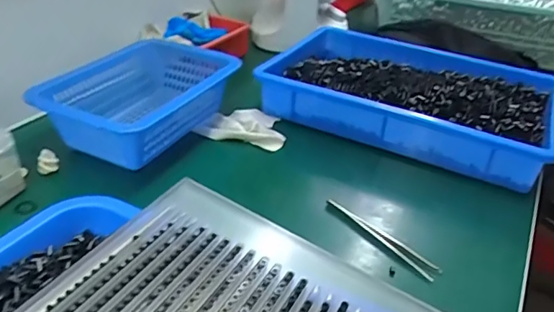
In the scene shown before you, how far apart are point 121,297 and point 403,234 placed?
0.883ft

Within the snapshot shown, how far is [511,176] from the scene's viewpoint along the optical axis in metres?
0.531

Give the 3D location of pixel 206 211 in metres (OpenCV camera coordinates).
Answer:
(-0.055, 0.044, 0.372)

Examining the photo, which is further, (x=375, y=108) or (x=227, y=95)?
(x=227, y=95)

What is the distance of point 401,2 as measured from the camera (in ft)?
2.951

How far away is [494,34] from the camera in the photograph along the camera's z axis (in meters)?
0.870

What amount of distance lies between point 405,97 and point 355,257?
26.7 cm

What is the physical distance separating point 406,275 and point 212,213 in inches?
7.12

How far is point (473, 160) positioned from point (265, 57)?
0.478 meters

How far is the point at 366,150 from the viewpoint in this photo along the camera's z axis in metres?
0.606

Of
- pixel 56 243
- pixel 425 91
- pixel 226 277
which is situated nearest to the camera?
pixel 226 277

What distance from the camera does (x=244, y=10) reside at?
1.217 m

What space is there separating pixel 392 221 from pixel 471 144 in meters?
0.133

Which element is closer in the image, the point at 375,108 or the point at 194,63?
the point at 375,108

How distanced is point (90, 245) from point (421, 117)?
367 mm

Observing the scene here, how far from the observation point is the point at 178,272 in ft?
1.052

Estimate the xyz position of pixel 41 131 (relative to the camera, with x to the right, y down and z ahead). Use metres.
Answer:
(-0.266, -0.027, 0.538)

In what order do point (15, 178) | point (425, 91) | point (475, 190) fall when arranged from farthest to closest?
point (425, 91) > point (475, 190) > point (15, 178)

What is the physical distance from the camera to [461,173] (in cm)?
56.0

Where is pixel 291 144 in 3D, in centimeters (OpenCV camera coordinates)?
(1.7, -1.4, 59.3)

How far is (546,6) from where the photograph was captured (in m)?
0.827

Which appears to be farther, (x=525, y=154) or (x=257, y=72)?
(x=257, y=72)

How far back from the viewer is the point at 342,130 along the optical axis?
1.993 feet
